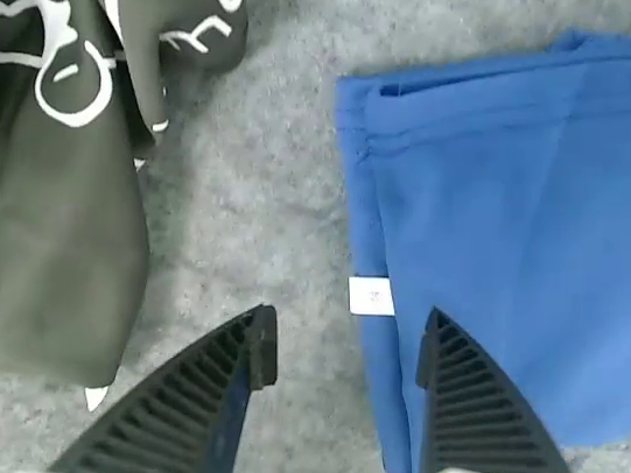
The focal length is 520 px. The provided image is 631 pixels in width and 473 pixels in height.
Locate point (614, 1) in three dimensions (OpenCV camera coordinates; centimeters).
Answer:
(10.9, -8.6, 19.3)

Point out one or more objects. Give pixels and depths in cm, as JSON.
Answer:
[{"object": "folded blue shirt", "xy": [513, 214], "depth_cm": 19.4}]

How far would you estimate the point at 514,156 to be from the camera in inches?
7.47

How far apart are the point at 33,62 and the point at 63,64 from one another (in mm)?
10

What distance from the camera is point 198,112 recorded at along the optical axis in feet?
0.624

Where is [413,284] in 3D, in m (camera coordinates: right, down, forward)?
(0.036, 0.018, 0.195)

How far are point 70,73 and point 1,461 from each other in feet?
0.540

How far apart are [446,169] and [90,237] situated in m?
0.134

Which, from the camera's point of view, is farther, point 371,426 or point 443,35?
point 371,426

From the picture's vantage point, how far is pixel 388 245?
19.3 centimetres

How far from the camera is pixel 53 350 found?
0.208 meters

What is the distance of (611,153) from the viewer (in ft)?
0.631

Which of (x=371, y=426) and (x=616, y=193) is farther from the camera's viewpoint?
(x=371, y=426)

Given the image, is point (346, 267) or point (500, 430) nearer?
point (500, 430)

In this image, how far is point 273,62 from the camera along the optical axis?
0.188m

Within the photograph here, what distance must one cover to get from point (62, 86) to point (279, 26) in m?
0.078

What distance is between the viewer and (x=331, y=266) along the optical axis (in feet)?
0.694

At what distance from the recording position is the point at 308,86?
191 millimetres
